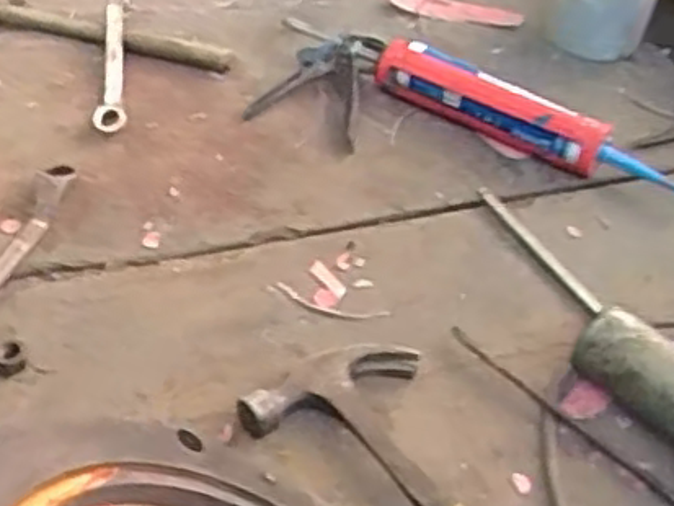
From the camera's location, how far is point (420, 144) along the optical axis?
3.124 ft

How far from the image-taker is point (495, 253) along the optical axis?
32.58 inches

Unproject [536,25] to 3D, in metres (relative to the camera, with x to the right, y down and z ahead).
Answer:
(0.239, -0.273, 1.120)

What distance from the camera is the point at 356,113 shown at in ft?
3.13

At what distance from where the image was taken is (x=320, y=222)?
84.0 cm

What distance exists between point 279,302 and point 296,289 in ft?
0.07

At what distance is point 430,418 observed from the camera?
0.69 m

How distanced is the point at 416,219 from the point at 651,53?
1.615ft

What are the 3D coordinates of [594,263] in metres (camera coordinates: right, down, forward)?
(0.234, 0.010, 0.853)

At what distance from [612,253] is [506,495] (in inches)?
11.60

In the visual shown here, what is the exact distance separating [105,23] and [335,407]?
1.775 feet

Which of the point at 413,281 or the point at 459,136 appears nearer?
the point at 413,281

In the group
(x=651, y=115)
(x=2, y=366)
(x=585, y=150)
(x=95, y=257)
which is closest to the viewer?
(x=2, y=366)

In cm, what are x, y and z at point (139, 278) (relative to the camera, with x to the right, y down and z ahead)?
(-16.1, 2.1, 77.6)

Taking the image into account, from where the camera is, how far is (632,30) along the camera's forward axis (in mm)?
1054

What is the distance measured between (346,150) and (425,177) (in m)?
0.08

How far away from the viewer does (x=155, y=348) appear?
723mm

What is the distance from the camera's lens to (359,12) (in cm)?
115.6

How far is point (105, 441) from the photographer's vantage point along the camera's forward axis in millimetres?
452

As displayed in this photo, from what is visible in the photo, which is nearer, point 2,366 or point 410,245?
point 2,366

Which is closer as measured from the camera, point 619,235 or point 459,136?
point 619,235

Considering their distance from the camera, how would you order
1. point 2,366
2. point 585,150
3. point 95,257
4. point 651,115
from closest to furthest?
1. point 2,366
2. point 95,257
3. point 585,150
4. point 651,115

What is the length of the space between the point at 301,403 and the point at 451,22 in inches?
24.43
